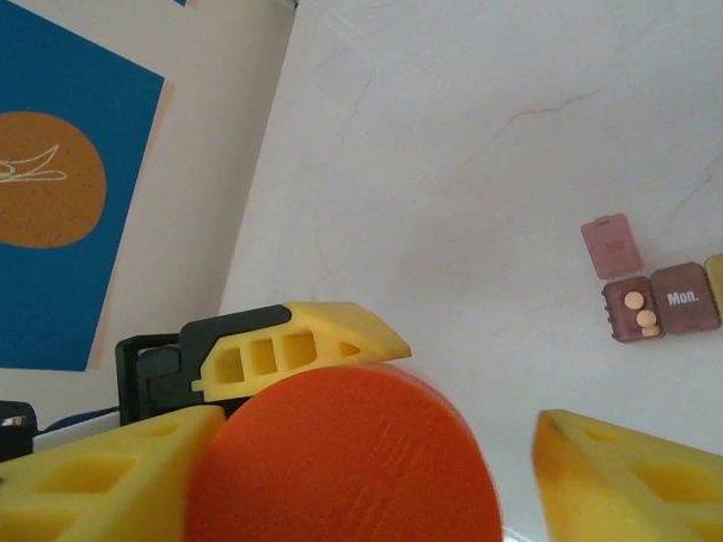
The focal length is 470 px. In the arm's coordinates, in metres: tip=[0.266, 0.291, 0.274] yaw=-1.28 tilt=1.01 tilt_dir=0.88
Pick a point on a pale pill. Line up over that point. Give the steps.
Pale pill: at (633, 300)
Going straight down, the gripper lands at: (382, 431)
Gap right in the picture: about -0.003 m
Gap up in the picture: about 0.071 m
Picture right, in the arm's axes = (cos(yaw), sin(yaw)) = (cos(-1.28), sin(-1.28)) = (0.287, -0.958)
Picture up, in the arm's axes = (-sin(yaw), cos(yaw)) = (0.958, 0.287)
Move = gap right * picture right + gap up * picture up = -0.003 * (0.287, -0.958) + 0.071 * (0.958, 0.287) = (0.067, 0.023) m
Target = tip + move = (0.266, 0.291) + (0.067, 0.023) = (0.333, 0.314) m
Distance to move = sqrt(0.067^2 + 0.023^2) = 0.071 m
Lined up already (within 0.02 m)? 0.071 >= 0.02, so no
